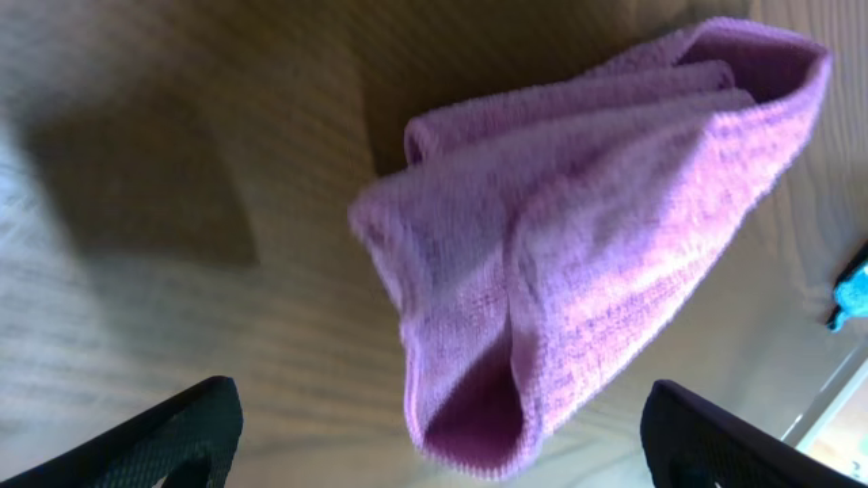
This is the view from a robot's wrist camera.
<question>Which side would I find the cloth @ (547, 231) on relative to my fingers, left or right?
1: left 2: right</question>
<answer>2</answer>
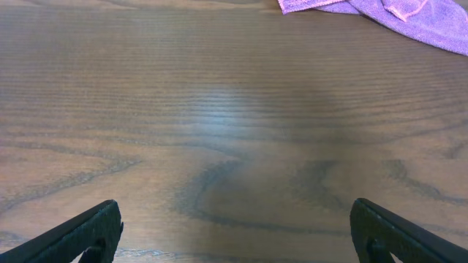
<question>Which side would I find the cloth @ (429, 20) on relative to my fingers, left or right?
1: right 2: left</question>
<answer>1</answer>
